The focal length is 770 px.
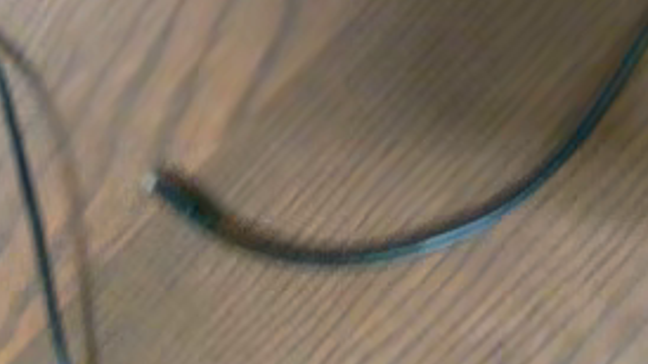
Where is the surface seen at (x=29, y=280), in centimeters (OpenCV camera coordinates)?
(-11.2, 3.8, 29.2)

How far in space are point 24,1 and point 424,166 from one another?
181mm

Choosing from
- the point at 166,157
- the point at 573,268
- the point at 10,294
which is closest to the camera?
the point at 573,268

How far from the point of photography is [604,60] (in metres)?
0.217

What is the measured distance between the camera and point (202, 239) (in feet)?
0.862

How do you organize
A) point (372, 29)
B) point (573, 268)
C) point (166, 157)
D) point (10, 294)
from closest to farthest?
1. point (573, 268)
2. point (372, 29)
3. point (166, 157)
4. point (10, 294)

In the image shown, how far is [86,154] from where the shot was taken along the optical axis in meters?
0.289

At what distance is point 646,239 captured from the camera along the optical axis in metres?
0.205

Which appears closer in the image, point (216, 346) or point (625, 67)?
point (625, 67)

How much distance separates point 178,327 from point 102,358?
0.112 feet

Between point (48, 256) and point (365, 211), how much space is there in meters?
0.128

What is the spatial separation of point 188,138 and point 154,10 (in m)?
0.050

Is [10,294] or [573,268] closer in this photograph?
[573,268]

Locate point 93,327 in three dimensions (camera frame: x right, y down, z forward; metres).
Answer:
(-0.083, 0.053, 0.276)

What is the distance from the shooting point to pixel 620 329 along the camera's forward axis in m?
0.203

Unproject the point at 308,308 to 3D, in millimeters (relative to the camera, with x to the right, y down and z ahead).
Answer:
(-5, 41, 243)

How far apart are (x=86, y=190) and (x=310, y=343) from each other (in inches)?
4.21

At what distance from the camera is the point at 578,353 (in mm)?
207

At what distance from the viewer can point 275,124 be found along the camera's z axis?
258 mm

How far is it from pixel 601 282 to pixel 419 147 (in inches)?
2.63

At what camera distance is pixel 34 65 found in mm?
306

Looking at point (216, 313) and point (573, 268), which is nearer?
point (573, 268)

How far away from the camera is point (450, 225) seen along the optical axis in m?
0.227
